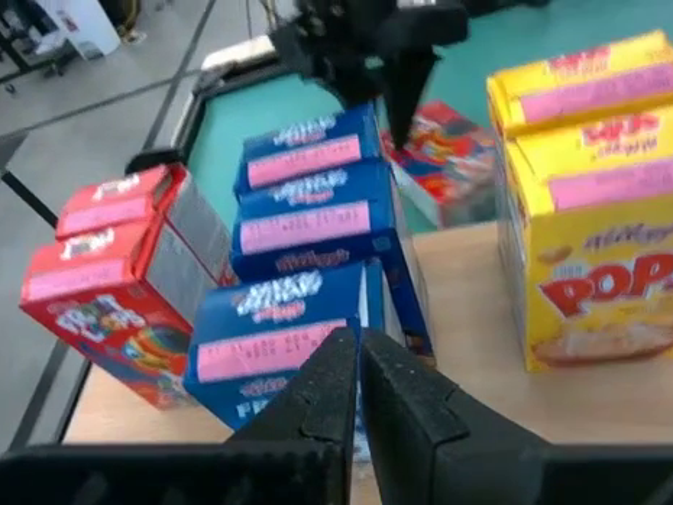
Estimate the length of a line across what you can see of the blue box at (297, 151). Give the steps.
Physical span ≈ 6.6 cm
Edges: (241, 167), (376, 130)
Span in pixels = sqrt((376 - 241)^2 + (167 - 130)^2) = 140 px
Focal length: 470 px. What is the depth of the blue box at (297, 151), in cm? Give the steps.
Depth = focal length * physical span / span in pixels = 470 * 6.6 / 140 = 22.2 cm
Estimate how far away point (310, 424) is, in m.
0.062
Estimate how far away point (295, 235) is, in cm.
18.4
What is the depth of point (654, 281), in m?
0.182
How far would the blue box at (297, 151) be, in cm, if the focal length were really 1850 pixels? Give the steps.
Depth = focal length * physical span / span in pixels = 1850 * 6.6 / 140 = 87.2 cm
